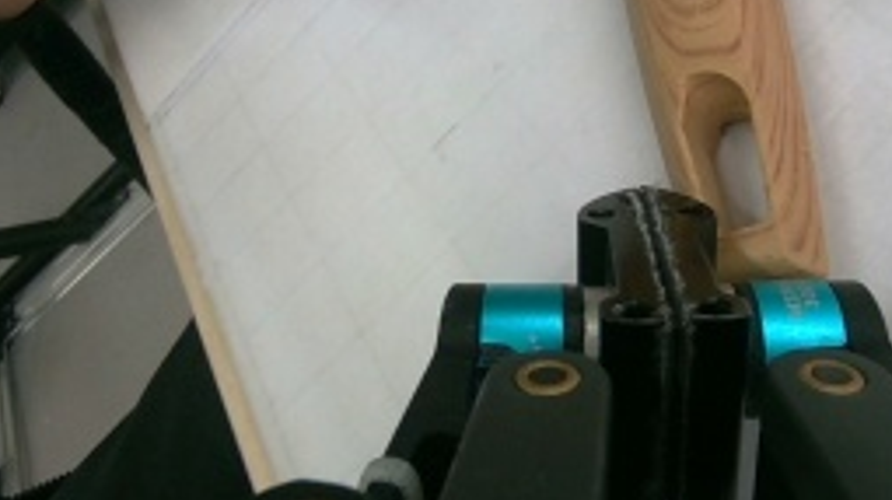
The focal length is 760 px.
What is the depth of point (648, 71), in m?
0.121
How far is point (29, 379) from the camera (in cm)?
120.0
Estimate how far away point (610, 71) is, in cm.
13.1
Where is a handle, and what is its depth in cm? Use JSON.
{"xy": [708, 1], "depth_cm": 11.6}
